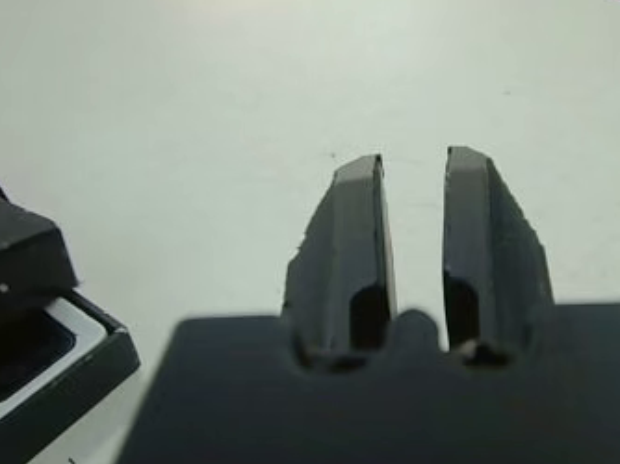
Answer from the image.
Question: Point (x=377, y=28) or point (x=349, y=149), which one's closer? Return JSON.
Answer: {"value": "point (x=349, y=149)"}

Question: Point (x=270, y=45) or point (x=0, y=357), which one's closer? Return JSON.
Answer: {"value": "point (x=0, y=357)"}

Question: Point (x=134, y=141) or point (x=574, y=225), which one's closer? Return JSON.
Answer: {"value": "point (x=574, y=225)"}

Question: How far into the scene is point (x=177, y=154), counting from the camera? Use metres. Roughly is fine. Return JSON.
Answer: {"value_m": 0.31}

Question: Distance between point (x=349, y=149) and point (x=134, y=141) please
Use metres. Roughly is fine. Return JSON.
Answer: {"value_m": 0.11}

